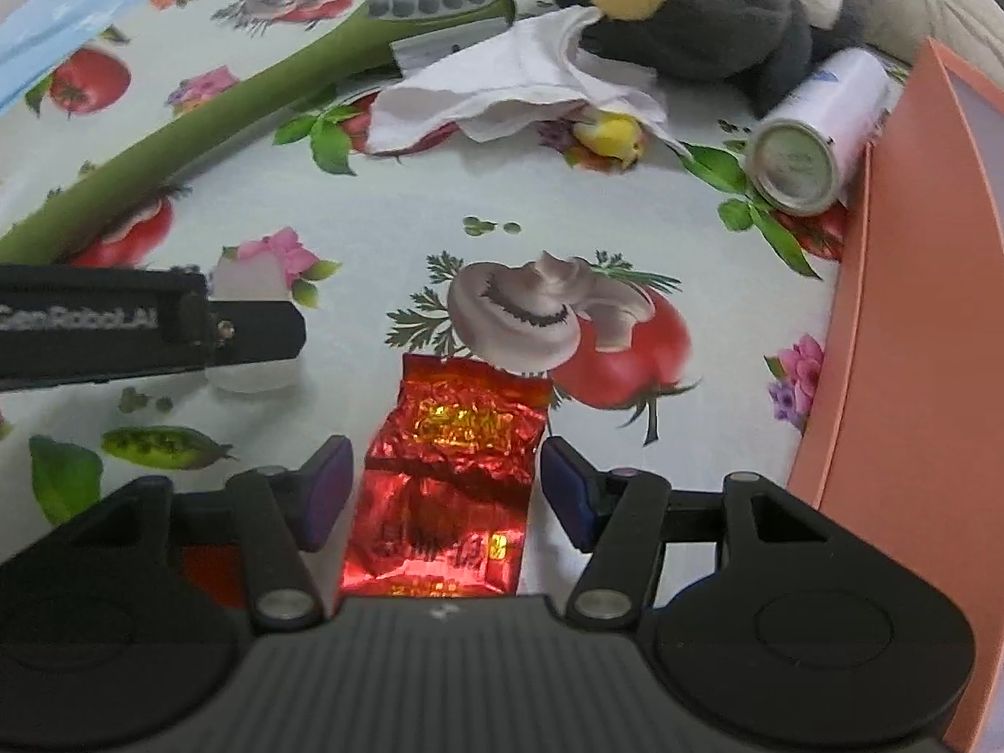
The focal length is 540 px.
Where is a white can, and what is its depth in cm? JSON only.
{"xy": [803, 152], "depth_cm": 22.9}
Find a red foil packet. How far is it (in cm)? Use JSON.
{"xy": [439, 524], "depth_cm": 13.6}
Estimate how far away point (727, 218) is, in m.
0.254
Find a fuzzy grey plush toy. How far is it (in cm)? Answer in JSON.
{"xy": [694, 11], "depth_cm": 23.0}
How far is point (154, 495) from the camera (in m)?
0.081
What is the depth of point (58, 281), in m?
0.080
